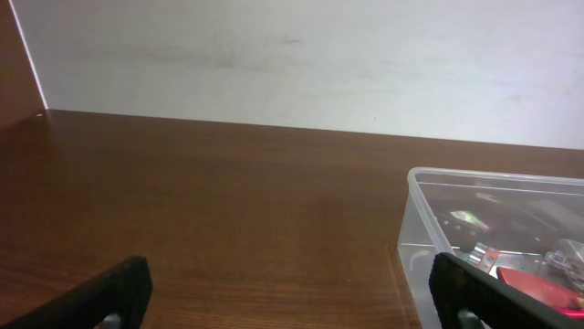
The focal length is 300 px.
Find the distance between point x=557, y=88 and the camera. Use centimeters. Tell me briefly.
56.5 cm.

How far does point x=239, y=132 lie from the point of view of this shot? Use centimeters. Tell me briefly.
Approximately 58.8 cm.

Estimate how far from the lens point x=64, y=15 is. Use centimeters. Tell me briefly.
54.4 cm or so.

How far is point x=162, y=296 from where the picture was taken? Use centimeters. Answer in a sentence.
The camera is 27.0 cm from point x=162, y=296.

Depth of point x=85, y=306 from the viewer? Use centimeters. Tell me briefly.
6.6 cm or so.

What's the camera depth reading for point x=535, y=43? Use centimeters. Tell me briefly.
Estimated at 52.8 cm.

Depth estimate for point x=317, y=173, please. Use centimeters. Answer in a sentence.
That's 47.4 cm.

